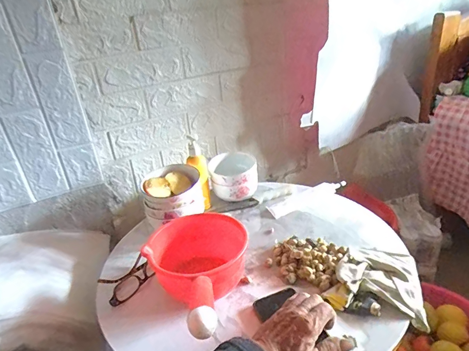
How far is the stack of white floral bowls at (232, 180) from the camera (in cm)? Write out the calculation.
Opposite edges: (208, 174), (257, 174)
Physical size ≈ 12.4 cm
Size in pixels = 257 − 208 = 49 px
Focal length ≈ 340 px
Distance = focal length × physical size / size in pixels = 340 × 12.4 / 49 = 86.0 cm
